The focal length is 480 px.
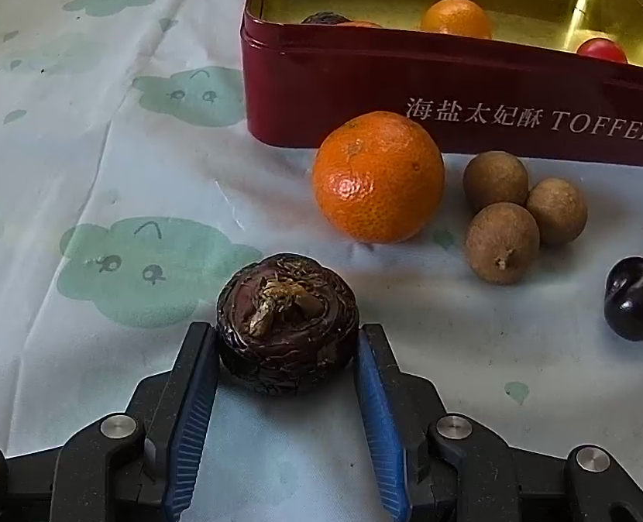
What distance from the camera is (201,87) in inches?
7.72

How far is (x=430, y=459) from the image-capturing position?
3.07 inches

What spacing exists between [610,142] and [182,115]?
186 millimetres

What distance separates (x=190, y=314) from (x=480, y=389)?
87 millimetres

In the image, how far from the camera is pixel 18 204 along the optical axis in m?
0.15

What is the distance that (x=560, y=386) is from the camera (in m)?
0.13

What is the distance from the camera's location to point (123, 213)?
15.4cm

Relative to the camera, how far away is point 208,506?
105mm

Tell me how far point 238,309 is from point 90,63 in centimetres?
17.4

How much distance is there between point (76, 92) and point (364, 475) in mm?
199

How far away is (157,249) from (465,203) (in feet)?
0.36

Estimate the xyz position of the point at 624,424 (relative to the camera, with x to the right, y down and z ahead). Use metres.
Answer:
(0.094, 0.053, 0.121)

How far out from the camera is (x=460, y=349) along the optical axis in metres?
0.14

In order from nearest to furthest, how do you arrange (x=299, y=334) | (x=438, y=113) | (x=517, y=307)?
1. (x=299, y=334)
2. (x=517, y=307)
3. (x=438, y=113)

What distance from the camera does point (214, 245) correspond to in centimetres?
15.0

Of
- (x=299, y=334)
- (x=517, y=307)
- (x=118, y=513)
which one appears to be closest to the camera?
(x=118, y=513)

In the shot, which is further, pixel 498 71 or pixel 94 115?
pixel 94 115

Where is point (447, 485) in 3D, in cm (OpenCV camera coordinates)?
(2.1, 3.8, 7.2)

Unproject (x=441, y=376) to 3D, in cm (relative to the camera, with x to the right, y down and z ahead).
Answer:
(3.4, 3.3, 12.9)

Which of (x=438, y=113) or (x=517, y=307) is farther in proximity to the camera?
(x=438, y=113)

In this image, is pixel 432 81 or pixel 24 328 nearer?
pixel 24 328

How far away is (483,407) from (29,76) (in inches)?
9.84

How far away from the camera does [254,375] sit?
114 mm
